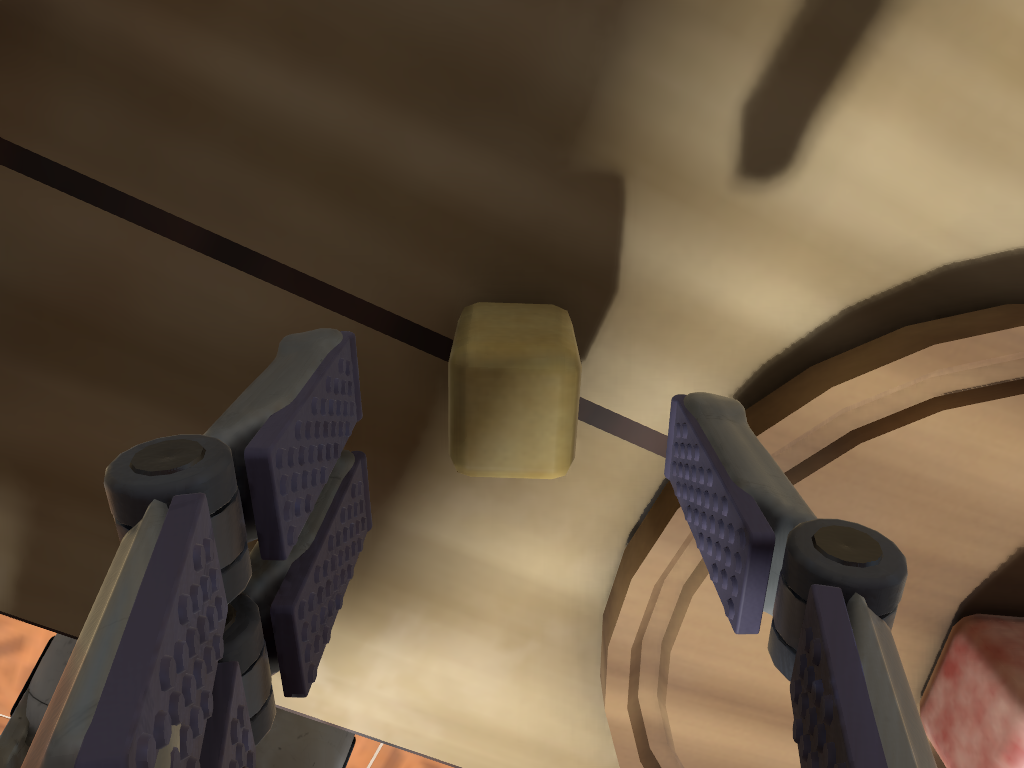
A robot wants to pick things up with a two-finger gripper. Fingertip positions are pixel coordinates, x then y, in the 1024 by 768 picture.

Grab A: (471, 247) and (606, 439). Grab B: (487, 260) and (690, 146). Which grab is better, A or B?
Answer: A

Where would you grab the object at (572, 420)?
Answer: [[412, 365], [612, 370]]

